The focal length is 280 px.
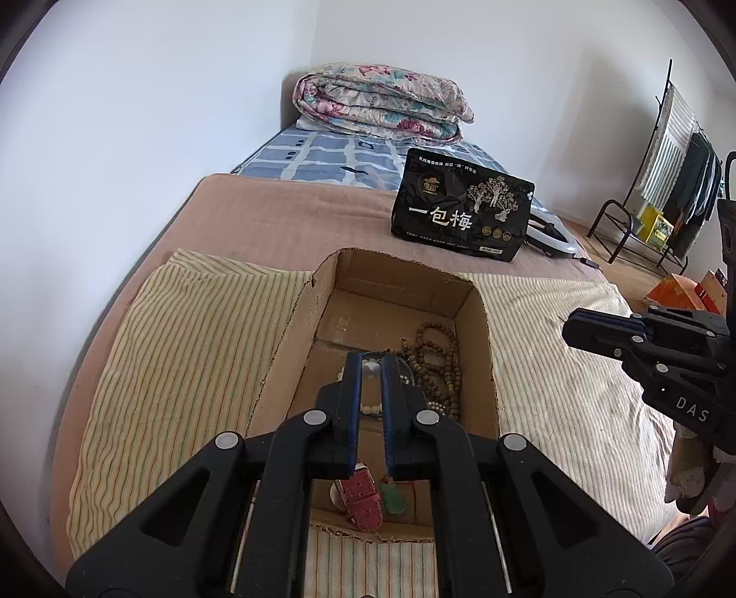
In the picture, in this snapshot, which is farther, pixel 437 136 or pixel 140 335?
pixel 437 136

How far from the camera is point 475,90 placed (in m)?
1.248

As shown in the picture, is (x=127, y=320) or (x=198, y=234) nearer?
(x=127, y=320)

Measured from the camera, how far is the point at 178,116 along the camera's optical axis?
0.333 m

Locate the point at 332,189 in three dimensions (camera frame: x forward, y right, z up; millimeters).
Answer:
(550, -73, 204)

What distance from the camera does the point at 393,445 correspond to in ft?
0.234

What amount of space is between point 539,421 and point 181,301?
0.431 m

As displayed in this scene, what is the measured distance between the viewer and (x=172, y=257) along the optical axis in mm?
326

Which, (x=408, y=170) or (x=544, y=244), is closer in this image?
(x=408, y=170)

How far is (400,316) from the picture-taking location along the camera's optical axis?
1.063 ft

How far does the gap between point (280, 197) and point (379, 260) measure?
0.297m

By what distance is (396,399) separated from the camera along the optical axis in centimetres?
8.8

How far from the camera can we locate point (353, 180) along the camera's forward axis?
0.633 meters

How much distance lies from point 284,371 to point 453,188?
1.217 ft

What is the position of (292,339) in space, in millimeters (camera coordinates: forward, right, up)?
(228, -63, -41)

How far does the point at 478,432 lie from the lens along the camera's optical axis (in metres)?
0.202

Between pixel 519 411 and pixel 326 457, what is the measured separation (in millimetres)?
273

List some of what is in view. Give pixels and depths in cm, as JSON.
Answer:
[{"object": "brown corrugated cardboard box", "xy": [479, 331], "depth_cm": 26.7}]
